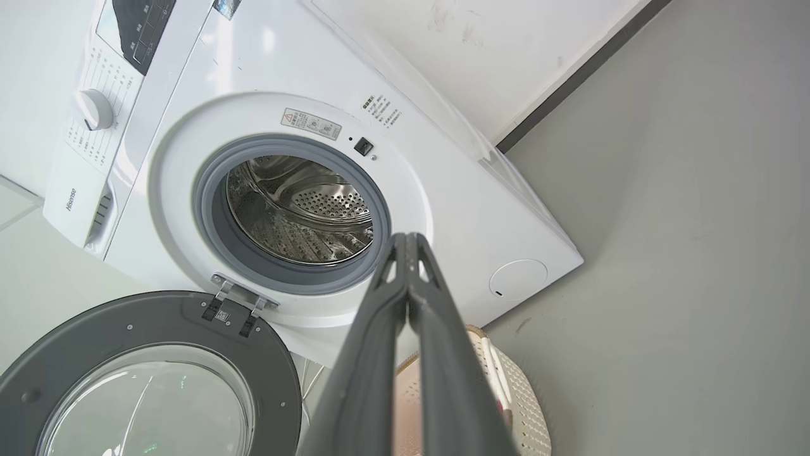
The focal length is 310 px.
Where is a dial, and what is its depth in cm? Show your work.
Location: (93, 106)
Opposite edges: (90, 89), (98, 129)
Size in the image = sqrt((98 - 90)^2 + (129 - 89)^2) = 41 px
Real size: about 5.4 cm
Depth = focal length * real size / size in the image = 310 * 5.4 / 41 = 40.8 cm
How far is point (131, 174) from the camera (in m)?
0.480
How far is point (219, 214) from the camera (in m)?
0.574
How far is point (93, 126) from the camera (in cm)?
42.4
